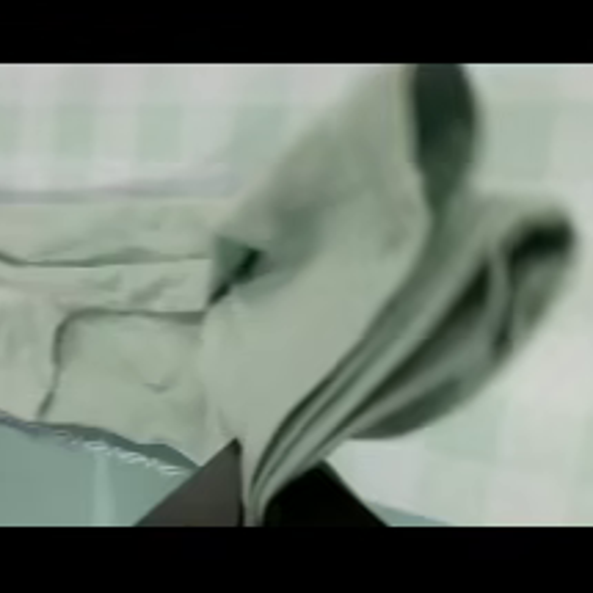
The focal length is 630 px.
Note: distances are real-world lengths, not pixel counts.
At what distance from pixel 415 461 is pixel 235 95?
0.261 m

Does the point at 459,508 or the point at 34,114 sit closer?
the point at 459,508

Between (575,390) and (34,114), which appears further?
(34,114)

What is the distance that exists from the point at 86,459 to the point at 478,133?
13.51 inches

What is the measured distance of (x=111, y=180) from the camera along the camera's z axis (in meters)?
0.462

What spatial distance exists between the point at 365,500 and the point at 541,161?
21.6cm

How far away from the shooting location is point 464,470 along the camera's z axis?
0.358 m

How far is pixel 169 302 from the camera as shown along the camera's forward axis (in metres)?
0.420

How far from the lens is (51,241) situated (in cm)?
45.2

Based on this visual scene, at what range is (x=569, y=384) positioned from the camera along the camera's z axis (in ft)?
1.111

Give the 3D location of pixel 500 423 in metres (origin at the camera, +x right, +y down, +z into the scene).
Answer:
(0.111, 0.070, 0.352)

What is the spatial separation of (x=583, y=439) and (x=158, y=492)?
0.267 m

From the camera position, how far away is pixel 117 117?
1.533 ft

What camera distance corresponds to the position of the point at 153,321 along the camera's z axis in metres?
0.426

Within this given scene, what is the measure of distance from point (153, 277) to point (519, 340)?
23.2cm

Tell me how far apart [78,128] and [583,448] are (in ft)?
1.324

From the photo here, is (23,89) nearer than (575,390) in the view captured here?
No

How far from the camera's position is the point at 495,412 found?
1.159 ft

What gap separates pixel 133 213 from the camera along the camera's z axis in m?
0.439

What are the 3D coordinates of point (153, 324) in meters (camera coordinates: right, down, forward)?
(-0.098, 0.019, 0.425)

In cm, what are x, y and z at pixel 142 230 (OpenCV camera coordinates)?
(-10.6, -4.6, 43.3)
